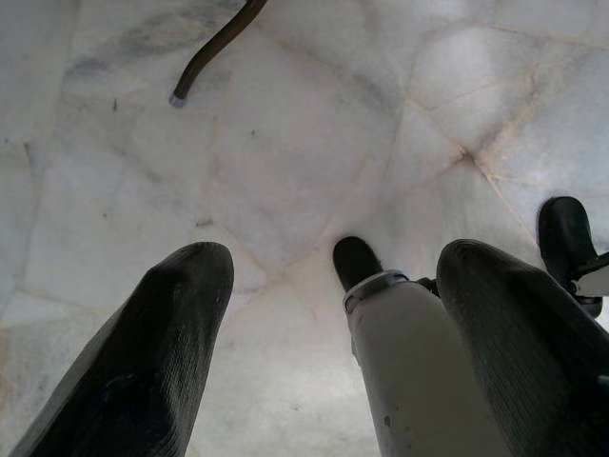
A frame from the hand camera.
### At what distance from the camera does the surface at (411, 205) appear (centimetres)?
about 64.4 centimetres

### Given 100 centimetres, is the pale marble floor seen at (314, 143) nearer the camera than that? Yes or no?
yes

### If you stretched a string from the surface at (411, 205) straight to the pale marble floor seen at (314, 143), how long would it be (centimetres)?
about 19.4 centimetres

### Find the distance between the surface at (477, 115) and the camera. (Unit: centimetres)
about 63.7 centimetres

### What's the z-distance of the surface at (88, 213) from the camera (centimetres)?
about 70.4 centimetres

